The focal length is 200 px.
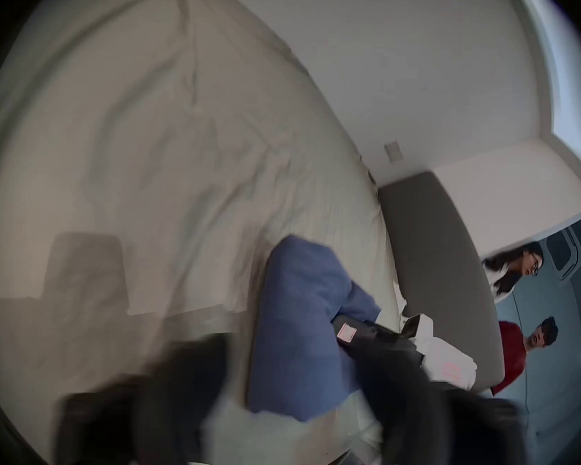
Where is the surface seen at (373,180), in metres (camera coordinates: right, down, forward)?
(0.658, -0.428, 1.471)

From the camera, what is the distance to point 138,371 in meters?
0.068

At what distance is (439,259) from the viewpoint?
2.859ft

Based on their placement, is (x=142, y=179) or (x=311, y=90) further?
(x=311, y=90)

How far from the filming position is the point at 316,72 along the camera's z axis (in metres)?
0.955

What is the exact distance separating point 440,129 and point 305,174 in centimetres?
141.9

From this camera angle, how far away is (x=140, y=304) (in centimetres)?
8.6

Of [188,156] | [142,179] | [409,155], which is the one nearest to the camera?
[142,179]

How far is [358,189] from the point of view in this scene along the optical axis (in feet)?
2.443

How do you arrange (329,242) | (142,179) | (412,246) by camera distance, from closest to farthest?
(142,179) → (329,242) → (412,246)

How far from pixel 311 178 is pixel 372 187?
1022mm

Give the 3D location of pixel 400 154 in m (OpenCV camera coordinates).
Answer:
(0.816, -0.600, 1.281)

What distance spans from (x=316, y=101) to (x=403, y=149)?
0.874m

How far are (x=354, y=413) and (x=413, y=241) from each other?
3.482 feet

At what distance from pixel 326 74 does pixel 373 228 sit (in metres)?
0.976

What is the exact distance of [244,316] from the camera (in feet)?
0.475

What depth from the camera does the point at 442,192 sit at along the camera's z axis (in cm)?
108.5

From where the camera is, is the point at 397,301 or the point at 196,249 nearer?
the point at 196,249

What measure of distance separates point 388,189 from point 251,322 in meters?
1.563

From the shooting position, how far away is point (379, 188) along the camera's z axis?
1504 millimetres

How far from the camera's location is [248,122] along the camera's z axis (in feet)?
0.796

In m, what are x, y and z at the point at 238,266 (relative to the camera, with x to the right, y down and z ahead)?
(-0.043, 0.027, 0.157)

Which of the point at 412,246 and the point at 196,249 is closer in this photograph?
the point at 196,249
